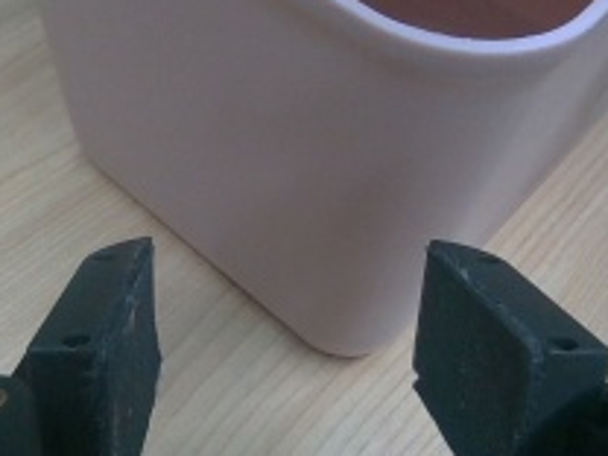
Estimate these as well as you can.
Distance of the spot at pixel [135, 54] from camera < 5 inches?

no

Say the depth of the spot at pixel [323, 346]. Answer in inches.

7.9

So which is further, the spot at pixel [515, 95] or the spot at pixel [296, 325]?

spot at pixel [296, 325]

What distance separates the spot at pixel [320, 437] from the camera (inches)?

7.5

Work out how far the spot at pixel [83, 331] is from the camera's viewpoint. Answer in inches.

3.0

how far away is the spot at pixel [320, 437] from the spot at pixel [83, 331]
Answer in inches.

5.1

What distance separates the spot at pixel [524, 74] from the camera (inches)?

4.4

